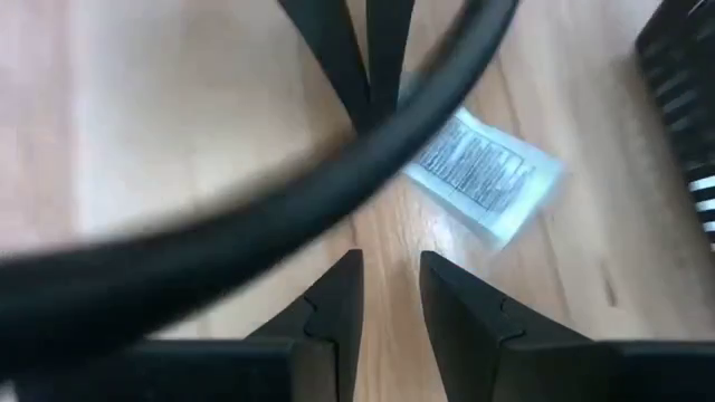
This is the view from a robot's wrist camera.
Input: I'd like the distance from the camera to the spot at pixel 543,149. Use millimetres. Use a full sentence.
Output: The scene depth at the spot at pixel 543,149 is 130 millimetres.
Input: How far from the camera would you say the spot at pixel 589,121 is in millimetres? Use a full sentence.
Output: The spot at pixel 589,121 sits 132 millimetres from the camera.
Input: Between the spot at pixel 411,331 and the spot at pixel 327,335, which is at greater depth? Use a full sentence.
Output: Of the spot at pixel 411,331 and the spot at pixel 327,335, the more remote from the camera is the spot at pixel 411,331.
